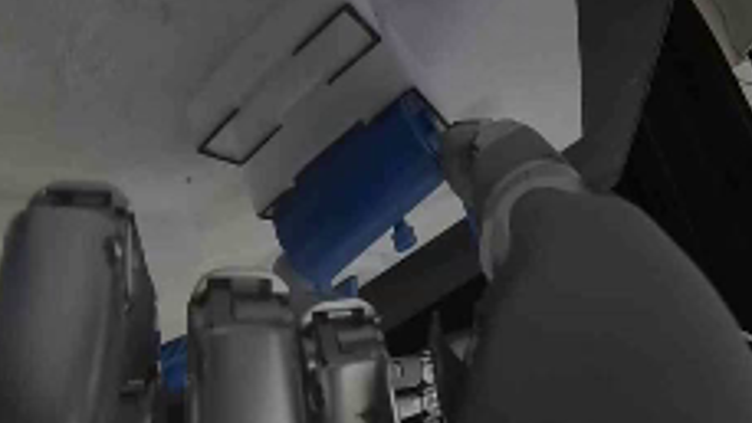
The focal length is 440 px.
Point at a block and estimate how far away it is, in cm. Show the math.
Position in the image: (359, 191)
Endpoints: (283, 253), (437, 125)
Size in the image = sqrt((437 - 283)^2 + (253 - 125)^2) = 200 px
Physical size ≈ 5.9 cm
Depth = focal length * physical size / size in the image = 440 * 5.9 / 200 = 13.0 cm
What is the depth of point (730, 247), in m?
1.185
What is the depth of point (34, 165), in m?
0.097
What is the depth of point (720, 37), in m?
1.179
